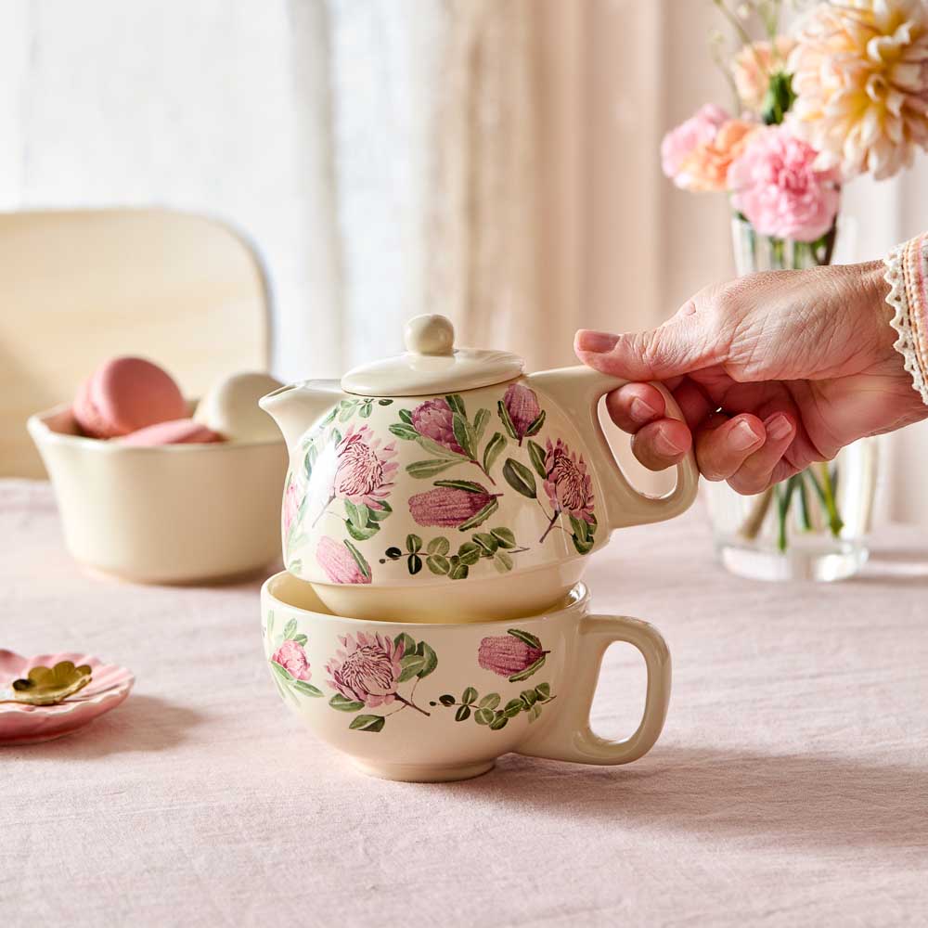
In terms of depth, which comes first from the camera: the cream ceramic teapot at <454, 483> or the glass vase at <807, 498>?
the cream ceramic teapot
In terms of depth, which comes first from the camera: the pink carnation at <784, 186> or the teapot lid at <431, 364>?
the teapot lid
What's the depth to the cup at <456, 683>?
75.5 cm
